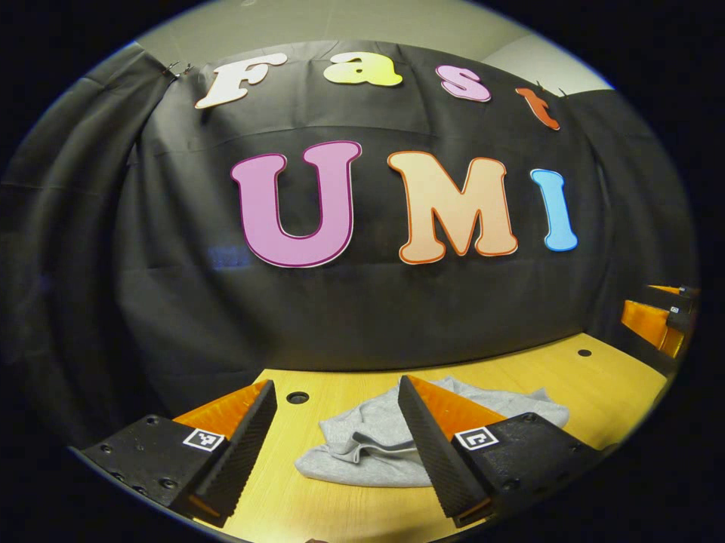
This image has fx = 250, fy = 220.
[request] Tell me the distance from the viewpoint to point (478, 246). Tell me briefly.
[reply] The picture puts point (478, 246) at a depth of 21.3 inches.
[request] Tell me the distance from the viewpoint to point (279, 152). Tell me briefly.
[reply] The picture puts point (279, 152) at a depth of 19.1 inches.
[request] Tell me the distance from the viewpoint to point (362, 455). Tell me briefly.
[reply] The picture puts point (362, 455) at a depth of 10.7 inches.
